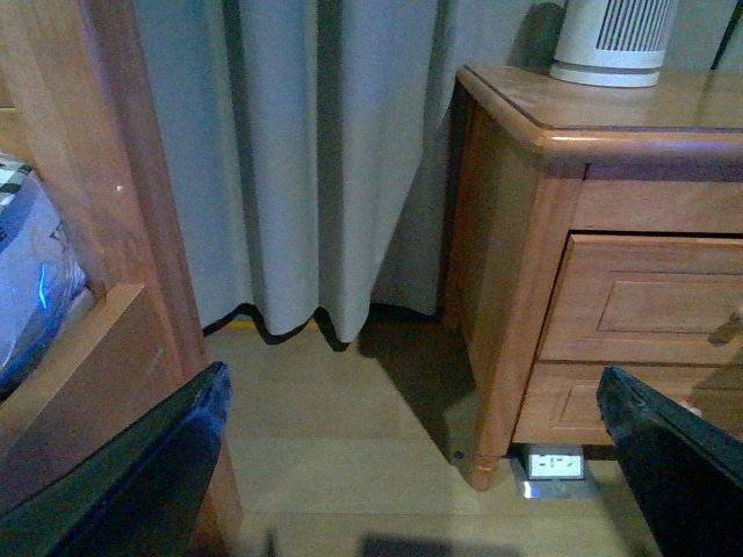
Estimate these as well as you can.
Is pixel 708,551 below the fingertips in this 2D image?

Yes.

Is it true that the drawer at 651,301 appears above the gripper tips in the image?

Yes.

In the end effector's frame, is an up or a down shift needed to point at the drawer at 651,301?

It's down in the gripper's frame.

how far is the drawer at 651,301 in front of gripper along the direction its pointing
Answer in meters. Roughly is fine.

Still 0.30 m.

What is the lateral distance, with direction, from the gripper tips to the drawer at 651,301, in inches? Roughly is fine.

10 in to the right, approximately.

